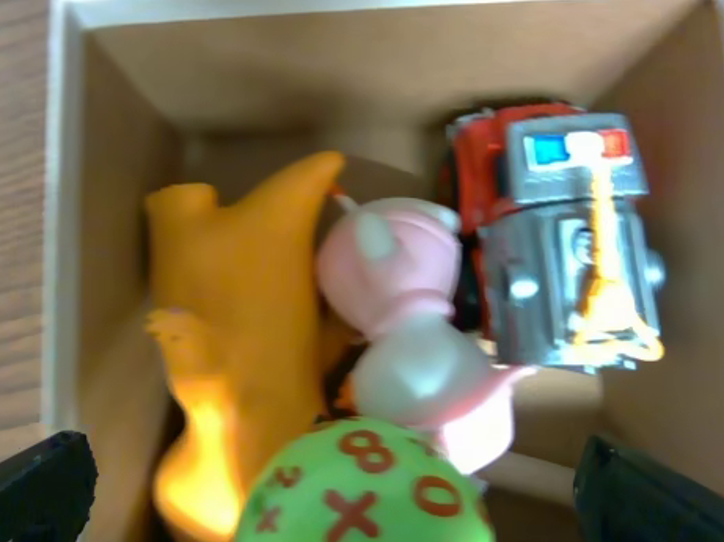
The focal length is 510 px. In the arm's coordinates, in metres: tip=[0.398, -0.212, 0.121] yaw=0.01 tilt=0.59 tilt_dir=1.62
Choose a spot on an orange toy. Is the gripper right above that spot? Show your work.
Orange toy: pixel (237, 311)
Spot straight below the gripper: (328, 410)
Offset right in the picture ≈ -0.031 m
Offset up in the picture ≈ 0.032 m
Picture right, in the arm's axes = (cos(yaw), sin(yaw)) = (cos(0.01), sin(0.01)) = (1.000, 0.010)
Picture up, in the arm's axes = (-sin(yaw), cos(yaw)) = (-0.010, 1.000)
Move = offset right · picture right + offset up · picture up = -0.031 · (1.000, 0.010) + 0.032 · (-0.010, 1.000) = (-0.031, 0.032) m
Target = tip + move = (0.398, -0.212) + (-0.031, 0.032) = (0.367, -0.180) m
Length of the move = √((-0.031)² + 0.032²) = 0.045 m
Lined up (within 0.02 m)? 0.045 ≥ 0.02, so no
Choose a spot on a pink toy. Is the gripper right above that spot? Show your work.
Pink toy: pixel (401, 296)
Spot straight below the gripper: (328, 410)
Offset right in the picture ≈ 0.024 m
Offset up in the picture ≈ 0.039 m
Picture right, in the arm's axes = (cos(yaw), sin(yaw)) = (cos(0.01), sin(0.01)) = (1.000, 0.010)
Picture up, in the arm's axes = (-sin(yaw), cos(yaw)) = (-0.010, 1.000)
Move = offset right · picture right + offset up · picture up = 0.024 · (1.000, 0.010) + 0.039 · (-0.010, 1.000) = (0.024, 0.039) m
Target = tip + move = (0.398, -0.212) + (0.024, 0.039) = (0.422, -0.173) m
Length of the move = √(0.024² + 0.039²) = 0.046 m
Lined up (within 0.02 m)? 0.046 ≥ 0.02, so no
